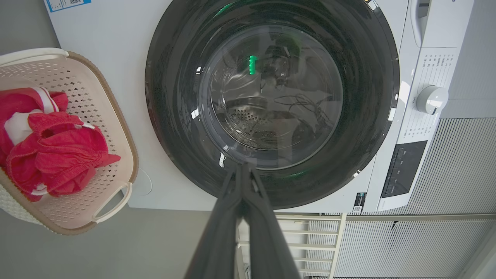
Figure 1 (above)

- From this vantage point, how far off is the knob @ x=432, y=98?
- 32.6 centimeters
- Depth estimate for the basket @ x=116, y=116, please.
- 40.7 centimeters
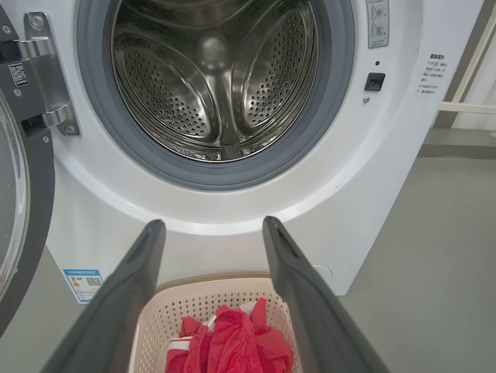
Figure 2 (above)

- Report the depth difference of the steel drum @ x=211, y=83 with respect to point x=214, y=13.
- 10.8 centimeters
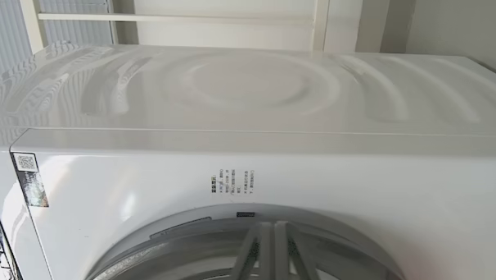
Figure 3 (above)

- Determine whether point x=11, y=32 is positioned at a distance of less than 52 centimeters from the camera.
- no
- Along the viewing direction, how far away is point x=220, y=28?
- 111.8 centimeters
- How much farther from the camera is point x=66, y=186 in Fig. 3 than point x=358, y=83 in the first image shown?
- 5.4 centimeters
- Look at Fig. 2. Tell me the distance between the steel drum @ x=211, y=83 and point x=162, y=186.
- 33.0 centimeters
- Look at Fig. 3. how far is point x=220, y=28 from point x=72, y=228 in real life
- 82.1 centimeters
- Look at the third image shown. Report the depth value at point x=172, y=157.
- 37.5 centimeters
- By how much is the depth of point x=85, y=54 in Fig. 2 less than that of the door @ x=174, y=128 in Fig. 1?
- 13.6 centimeters
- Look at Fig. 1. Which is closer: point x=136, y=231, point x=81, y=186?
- point x=81, y=186
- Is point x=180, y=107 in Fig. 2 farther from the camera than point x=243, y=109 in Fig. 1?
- yes
